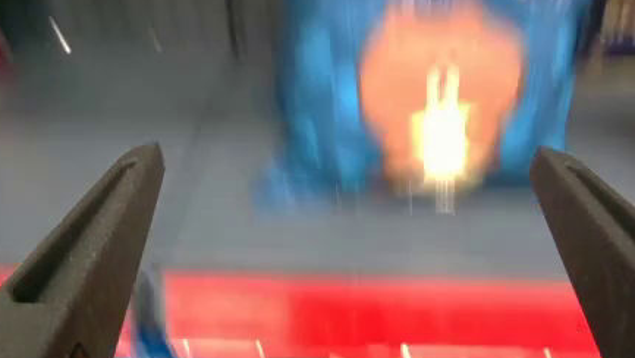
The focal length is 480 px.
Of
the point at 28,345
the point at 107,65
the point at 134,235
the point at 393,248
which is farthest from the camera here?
the point at 107,65

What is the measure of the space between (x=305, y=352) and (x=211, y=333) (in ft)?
0.172

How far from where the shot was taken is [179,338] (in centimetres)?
26.4

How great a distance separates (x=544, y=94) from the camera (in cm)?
27.3

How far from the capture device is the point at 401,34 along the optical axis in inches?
10.93

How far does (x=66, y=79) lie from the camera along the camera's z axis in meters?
0.444

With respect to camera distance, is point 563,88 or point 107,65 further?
point 107,65

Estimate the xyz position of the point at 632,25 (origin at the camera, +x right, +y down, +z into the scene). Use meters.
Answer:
(0.295, -0.144, 0.443)

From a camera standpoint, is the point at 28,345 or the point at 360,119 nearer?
the point at 28,345

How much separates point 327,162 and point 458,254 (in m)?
0.096

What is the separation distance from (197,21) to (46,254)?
1.477 ft

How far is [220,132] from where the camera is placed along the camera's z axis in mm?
373

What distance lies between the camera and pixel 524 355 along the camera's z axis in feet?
0.854

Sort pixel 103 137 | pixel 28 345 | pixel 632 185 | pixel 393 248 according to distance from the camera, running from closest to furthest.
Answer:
1. pixel 28 345
2. pixel 393 248
3. pixel 632 185
4. pixel 103 137

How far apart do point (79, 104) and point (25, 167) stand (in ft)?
0.300

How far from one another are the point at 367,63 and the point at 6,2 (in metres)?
0.403

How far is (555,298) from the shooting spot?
248mm

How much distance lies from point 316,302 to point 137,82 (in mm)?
294

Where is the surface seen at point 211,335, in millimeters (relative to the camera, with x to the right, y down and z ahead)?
(-58, 86, 263)

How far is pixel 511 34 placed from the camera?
26.6cm

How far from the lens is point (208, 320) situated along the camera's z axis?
260mm

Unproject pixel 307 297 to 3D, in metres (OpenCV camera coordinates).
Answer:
(-0.005, 0.062, 0.254)

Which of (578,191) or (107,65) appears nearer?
(578,191)
